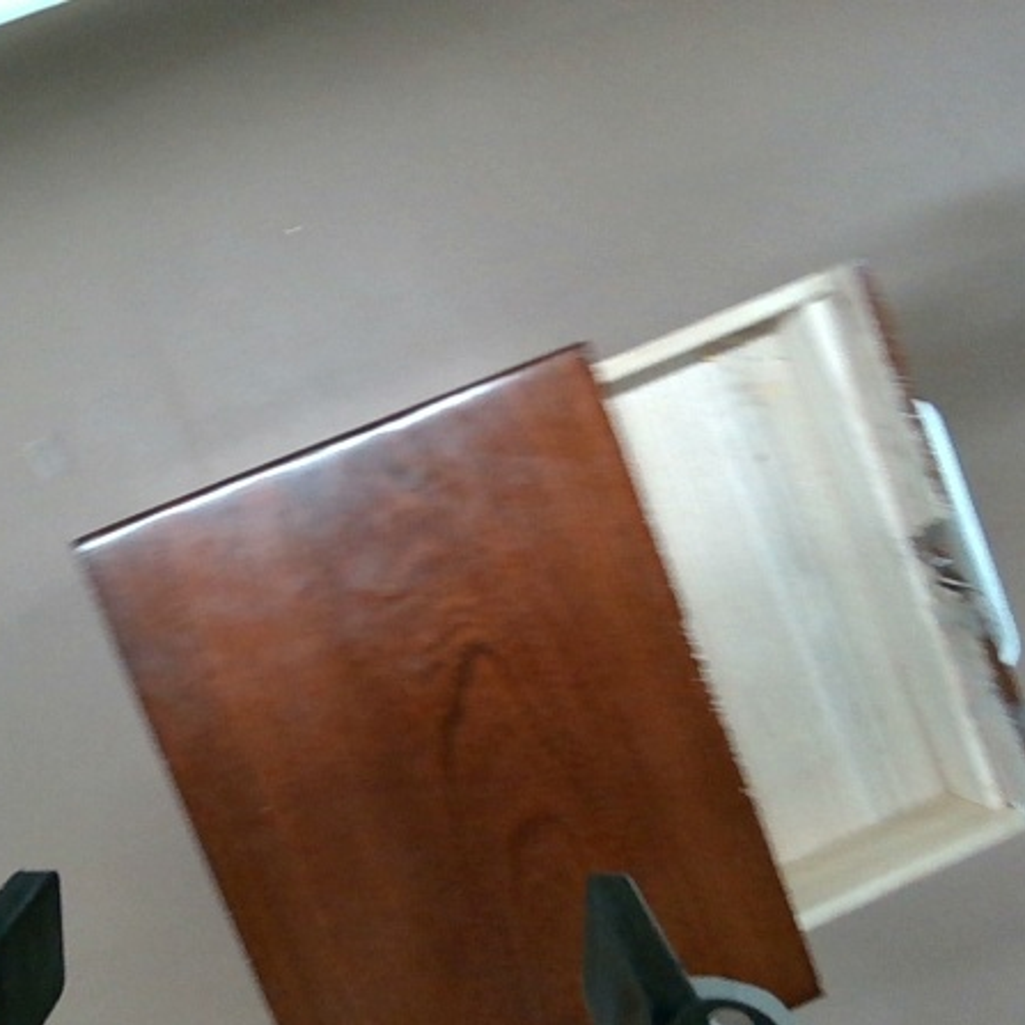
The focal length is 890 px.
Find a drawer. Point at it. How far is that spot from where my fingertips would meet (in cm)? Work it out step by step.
Where the fingertips would meet: at (325, 896), depth ~ 16.4 cm
Drawer: at (819, 597), depth ~ 51.6 cm
Forward = object depth - fingertip depth = 51.6 - 16.4 = 35.2 cm
Right of the fingertips ~ 26.6 cm
Down from the fingertips ~ -4.1 cm
Distance = sqrt(forward**2 + right**2 + down**2) = sqrt(35.2**2 + 26.6**2 + (-4.1)**2) = 44.3 cm
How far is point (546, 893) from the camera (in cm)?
42.6
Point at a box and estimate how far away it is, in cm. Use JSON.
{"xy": [443, 714], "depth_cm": 41.9}
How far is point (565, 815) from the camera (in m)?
0.424
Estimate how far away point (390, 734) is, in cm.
41.9
